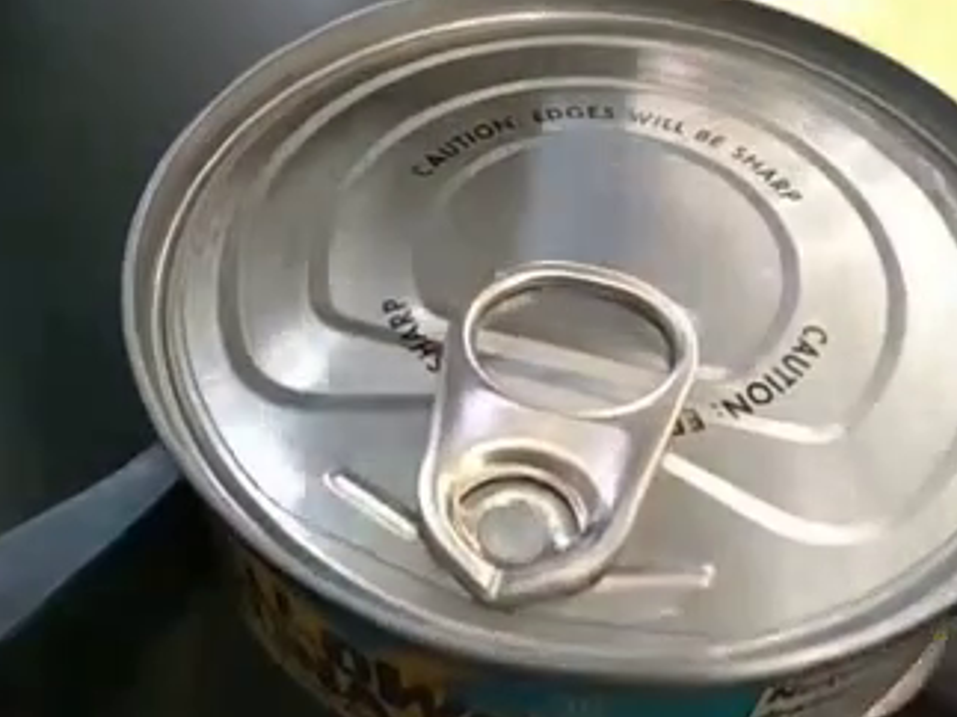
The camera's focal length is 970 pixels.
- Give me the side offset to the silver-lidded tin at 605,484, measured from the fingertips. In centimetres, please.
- left by 0.4 cm
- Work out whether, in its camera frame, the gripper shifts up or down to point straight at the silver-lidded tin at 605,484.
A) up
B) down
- A) up
